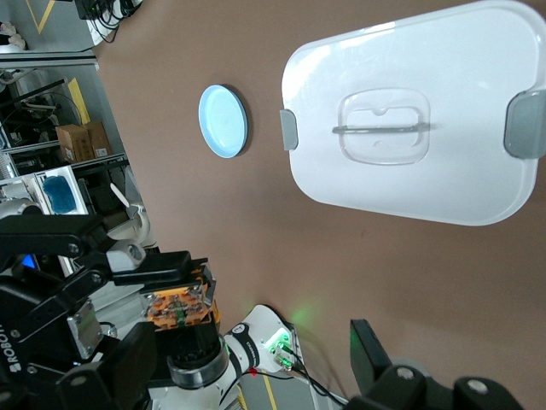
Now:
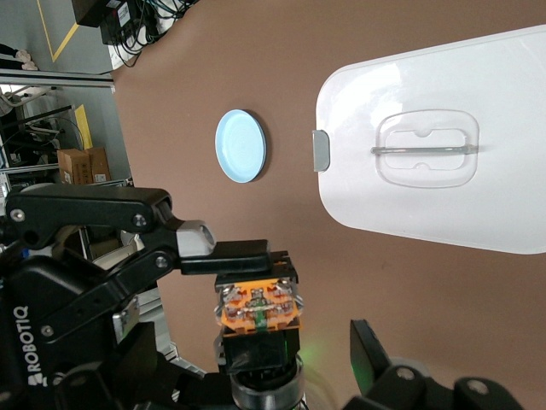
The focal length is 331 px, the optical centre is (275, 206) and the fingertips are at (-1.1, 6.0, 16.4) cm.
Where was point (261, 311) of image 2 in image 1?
[179, 312]
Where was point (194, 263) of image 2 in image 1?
[122, 277]
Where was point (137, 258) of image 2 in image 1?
[79, 274]
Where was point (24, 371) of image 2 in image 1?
[5, 363]
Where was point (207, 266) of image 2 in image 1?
[134, 278]
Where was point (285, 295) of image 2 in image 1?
[195, 298]
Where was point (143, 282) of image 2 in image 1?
[85, 293]
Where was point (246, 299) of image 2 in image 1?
[166, 303]
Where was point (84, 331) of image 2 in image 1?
[45, 331]
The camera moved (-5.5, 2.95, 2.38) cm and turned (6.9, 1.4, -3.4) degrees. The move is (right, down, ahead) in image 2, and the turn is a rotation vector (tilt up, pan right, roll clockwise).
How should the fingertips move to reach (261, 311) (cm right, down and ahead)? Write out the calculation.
Match in image 1: (179, 312)
Lens distortion: small
Without the rotation = (179, 312) rotated by (-6.9, -1.4, 3.4) degrees = (158, 352)
Disparity in x = 158 - 261 = -103 px
Pixels from centre = 158 - 275 = -117 px
Depth = (focal length × move right - pixels from centre × move ahead) / disparity = (331 × (-5.5) - (-117) × 2.38) / (-103) = (-1820.5 - (-278.46)) / (-103) = -1542.04 / (-103) = 15.0 cm
Right of the camera = (x - centre x) × depth / focal length = (261 - 275) × 15.0 / 331 = -0.6 cm
Down from the camera = (y - centre y) × depth / focal length = (311 - 206) × 15.0 / 331 = 4.8 cm
Offset = (right, down, depth) - fingertips = (-0.6, 4.8, 15.0) - (-1.1, 6.0, 16.4) = (0.5, -1.2, -1.4) cm
Between the fingers? maybe
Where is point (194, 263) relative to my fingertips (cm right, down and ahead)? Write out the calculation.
Match in image 1: (122, 277)
Lens distortion: small
Without the rotation = (122, 277) rotated by (-6.9, -1.4, 3.4) degrees = (102, 311)
Disparity in x = 102 - 194 = -92 px
Pixels from centre = 102 - 275 = -173 px
Depth = (focal length × move right - pixels from centre × move ahead) / disparity = (331 × (-5.5) - (-173) × 2.38) / (-92) = (-1820.5 - (-411.74)) / (-92) = -1408.76 / (-92) = 15.3 cm
Right of the camera = (x - centre x) × depth / focal length = (194 - 275) × 15.3 / 331 = -3.7 cm
Down from the camera = (y - centre y) × depth / focal length = (263 - 206) × 15.3 / 331 = 2.6 cm
Offset = (right, down, depth) - fingertips = (-3.7, 2.6, 15.3) - (-1.1, 6.0, 16.4) = (-2.6, -3.4, -1.1) cm
Between the fingers? no
